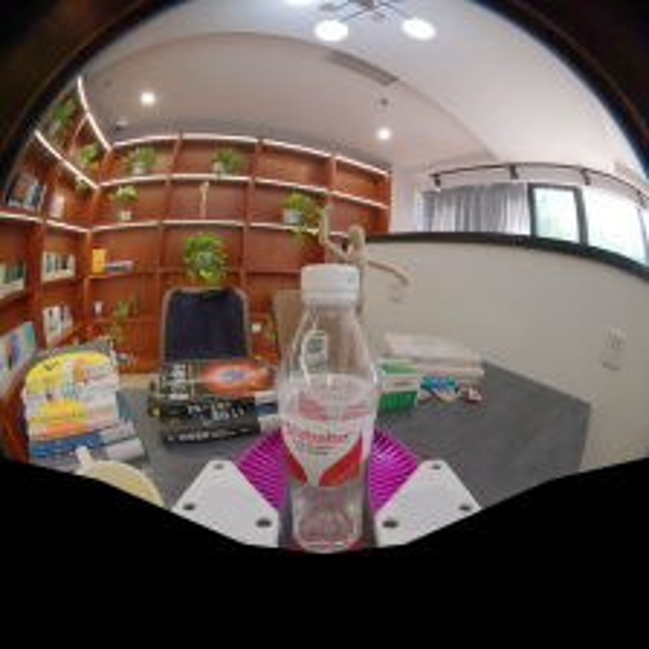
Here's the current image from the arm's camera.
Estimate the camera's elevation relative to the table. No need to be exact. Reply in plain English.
The camera is at 245 millimeters.
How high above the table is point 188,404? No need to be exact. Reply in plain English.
It's 44 millimeters up.
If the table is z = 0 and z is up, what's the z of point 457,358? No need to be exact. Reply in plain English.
Its height is 70 millimeters.
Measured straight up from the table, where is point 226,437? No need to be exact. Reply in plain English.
Its height is 0 millimeters.
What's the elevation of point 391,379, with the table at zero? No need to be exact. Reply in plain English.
It's 65 millimeters up.
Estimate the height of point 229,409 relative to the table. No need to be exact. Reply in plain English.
Its height is 30 millimeters.
